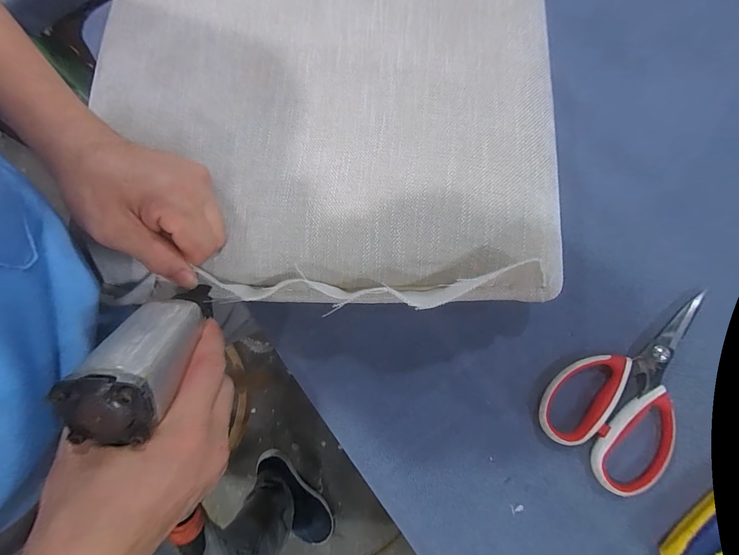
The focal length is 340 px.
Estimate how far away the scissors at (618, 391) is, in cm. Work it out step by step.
Edge pixels: (692, 296), (653, 485)
Actual span parallel to the image plane ≈ 16.4 cm
Span in the image = √((692 − 653)² + (485 − 296)²) = 193 px
Distance from the camera = focal length × actual span / span in the image = 340 × 16.4 / 193 = 28.9 cm
